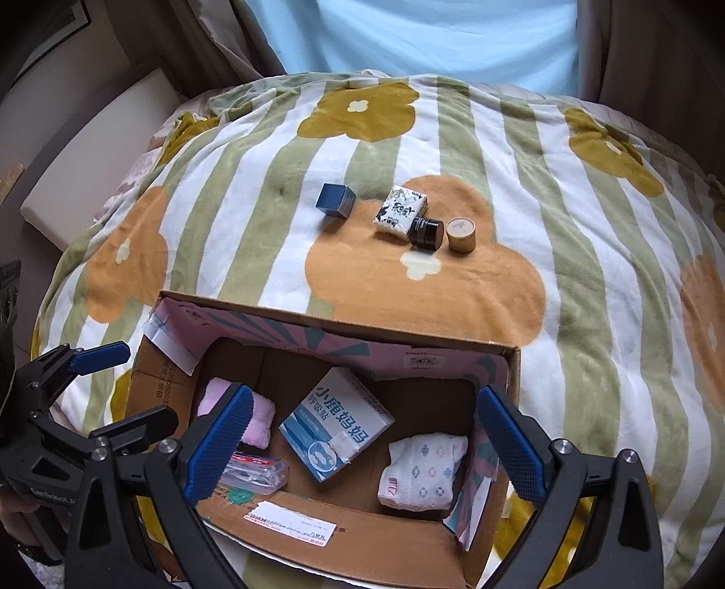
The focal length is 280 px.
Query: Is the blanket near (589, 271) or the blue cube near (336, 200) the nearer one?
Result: the blanket
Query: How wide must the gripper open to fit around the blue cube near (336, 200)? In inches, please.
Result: ~1.9 inches
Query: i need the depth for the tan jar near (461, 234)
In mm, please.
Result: ~282 millimeters
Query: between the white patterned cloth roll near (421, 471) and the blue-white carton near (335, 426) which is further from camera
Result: the blue-white carton
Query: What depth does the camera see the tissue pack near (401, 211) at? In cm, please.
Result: ~31.8 centimeters
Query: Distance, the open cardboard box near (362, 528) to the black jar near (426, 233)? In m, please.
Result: ~0.294 meters
